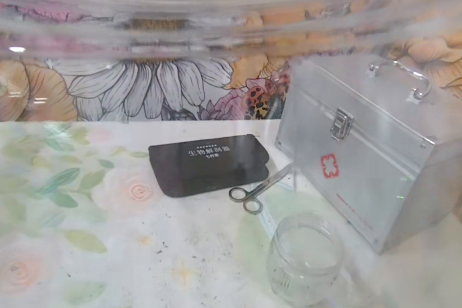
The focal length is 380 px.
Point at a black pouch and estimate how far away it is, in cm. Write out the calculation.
Pixel: (194, 167)
Opposite edges: (154, 172), (269, 159)
Span in the image = √((269 − 154)² + (172 − 159)²) = 116 px
True span ≈ 18.2 cm
Depth = focal length × true span / span in the image = 380 × 18.2 / 116 = 59.6 cm
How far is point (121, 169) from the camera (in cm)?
53.9
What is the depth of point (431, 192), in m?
0.462
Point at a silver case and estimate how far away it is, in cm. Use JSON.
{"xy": [406, 153], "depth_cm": 44.8}
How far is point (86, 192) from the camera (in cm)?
49.4
